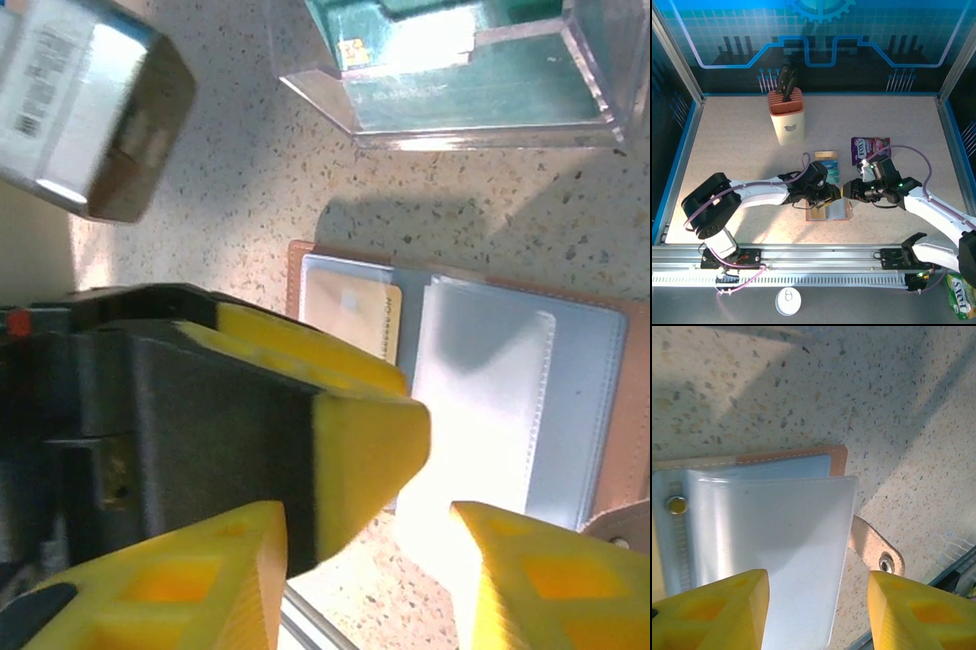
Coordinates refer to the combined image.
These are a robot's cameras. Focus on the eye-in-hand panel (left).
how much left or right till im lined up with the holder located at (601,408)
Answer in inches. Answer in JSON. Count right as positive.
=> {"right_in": 2.7}
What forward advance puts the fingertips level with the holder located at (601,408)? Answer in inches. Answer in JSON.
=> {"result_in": 2.3}
